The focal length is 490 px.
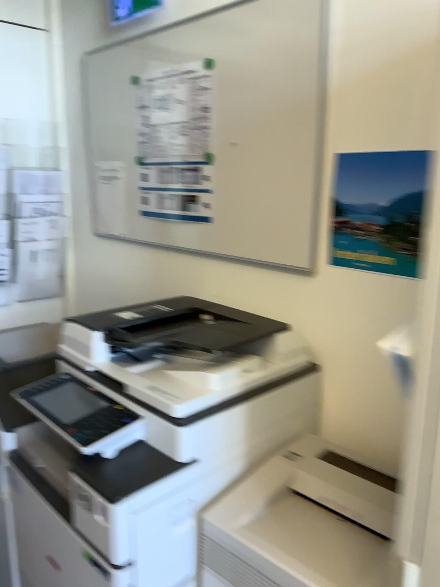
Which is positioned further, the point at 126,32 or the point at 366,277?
the point at 126,32

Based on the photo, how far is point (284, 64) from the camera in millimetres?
1369

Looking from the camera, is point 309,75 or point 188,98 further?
point 188,98

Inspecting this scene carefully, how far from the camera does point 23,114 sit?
2.19m

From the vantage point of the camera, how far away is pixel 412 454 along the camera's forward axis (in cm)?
63

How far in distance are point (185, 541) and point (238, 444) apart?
0.78 feet

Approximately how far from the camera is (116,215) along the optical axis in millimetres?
2055

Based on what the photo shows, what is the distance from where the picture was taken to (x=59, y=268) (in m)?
2.34

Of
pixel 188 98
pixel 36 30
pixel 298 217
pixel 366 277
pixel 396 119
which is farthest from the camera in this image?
pixel 36 30

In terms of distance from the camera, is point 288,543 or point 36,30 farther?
point 36,30

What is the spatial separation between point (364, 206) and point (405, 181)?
7.0 inches

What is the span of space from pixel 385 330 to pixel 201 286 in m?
0.69

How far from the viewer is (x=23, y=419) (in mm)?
1573

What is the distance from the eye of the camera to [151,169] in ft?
5.87

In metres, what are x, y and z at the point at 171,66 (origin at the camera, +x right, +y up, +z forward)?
(-0.17, 0.78, 1.73)

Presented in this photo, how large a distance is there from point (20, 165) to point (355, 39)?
1.61 meters

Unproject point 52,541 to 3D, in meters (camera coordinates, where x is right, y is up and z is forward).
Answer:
(-0.44, -0.68, 1.31)

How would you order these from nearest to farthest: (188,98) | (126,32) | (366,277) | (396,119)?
(396,119) → (366,277) → (188,98) → (126,32)

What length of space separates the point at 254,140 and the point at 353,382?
0.76m

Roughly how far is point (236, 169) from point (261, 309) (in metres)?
0.44

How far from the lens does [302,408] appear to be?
1335mm

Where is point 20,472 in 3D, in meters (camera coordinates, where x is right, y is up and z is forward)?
(-0.51, -0.47, 1.25)

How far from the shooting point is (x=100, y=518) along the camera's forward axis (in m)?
1.01
